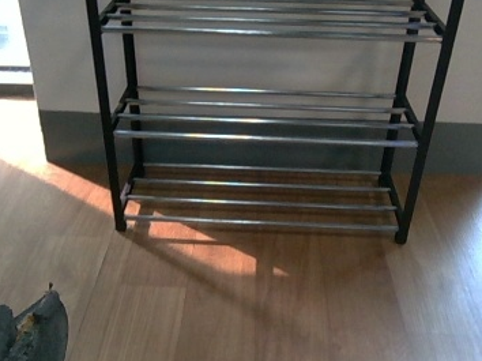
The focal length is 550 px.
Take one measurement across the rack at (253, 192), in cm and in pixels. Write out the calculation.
Physical span ≈ 51.4 cm
Edge pixels: (93, 53), (451, 53)
Apparent span = 451 - 93 = 358 px
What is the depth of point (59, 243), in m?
0.903
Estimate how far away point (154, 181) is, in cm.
107.1
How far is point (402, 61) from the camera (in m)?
1.038
